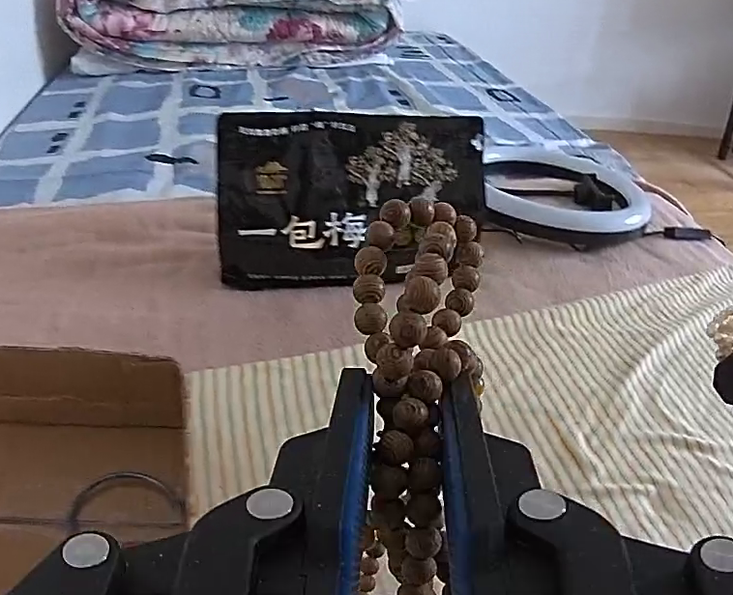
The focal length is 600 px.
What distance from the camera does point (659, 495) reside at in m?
0.351

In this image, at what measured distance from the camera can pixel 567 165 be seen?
0.771 metres

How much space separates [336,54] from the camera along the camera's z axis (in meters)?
1.175

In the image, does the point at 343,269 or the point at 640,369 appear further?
the point at 343,269

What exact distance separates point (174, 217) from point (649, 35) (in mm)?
1866

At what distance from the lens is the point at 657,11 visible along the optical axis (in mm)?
1721

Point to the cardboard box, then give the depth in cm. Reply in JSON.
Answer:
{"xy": [60, 391], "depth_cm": 34.4}

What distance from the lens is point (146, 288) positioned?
1.649 feet

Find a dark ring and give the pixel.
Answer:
[126, 495]

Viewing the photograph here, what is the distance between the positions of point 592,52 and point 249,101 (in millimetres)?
1357

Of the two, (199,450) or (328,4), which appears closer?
(199,450)

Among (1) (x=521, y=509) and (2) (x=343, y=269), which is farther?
(2) (x=343, y=269)

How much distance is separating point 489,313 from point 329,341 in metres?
0.147

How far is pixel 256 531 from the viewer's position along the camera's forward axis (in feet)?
0.251

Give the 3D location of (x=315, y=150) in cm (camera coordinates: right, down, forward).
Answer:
(-4.3, -12.1, 48.2)

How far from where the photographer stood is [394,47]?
1.404 meters

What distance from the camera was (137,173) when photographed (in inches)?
27.52

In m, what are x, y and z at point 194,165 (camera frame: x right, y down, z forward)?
(-0.221, -0.165, 0.727)

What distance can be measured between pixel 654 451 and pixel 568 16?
1.709m
